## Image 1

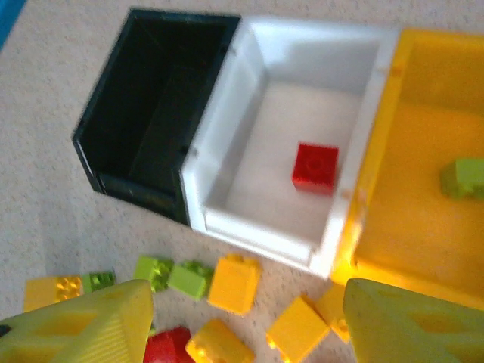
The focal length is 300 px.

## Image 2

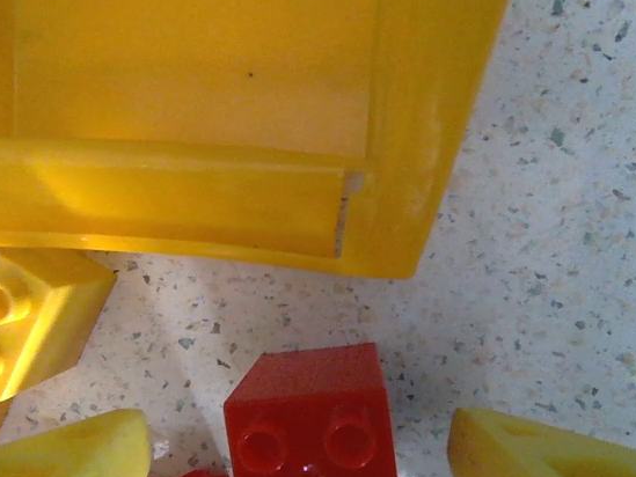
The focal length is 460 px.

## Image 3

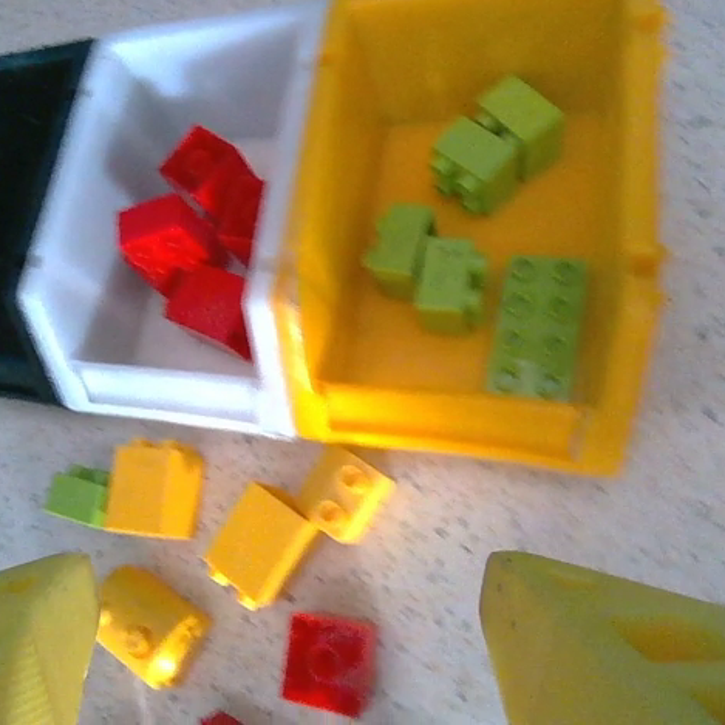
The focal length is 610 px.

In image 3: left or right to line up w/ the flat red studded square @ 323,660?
right
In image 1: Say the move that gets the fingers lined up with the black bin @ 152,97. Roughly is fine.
left by 10 cm; up by 1 cm
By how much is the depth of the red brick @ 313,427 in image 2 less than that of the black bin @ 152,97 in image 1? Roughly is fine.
25 cm
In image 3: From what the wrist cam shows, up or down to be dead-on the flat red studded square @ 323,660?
down
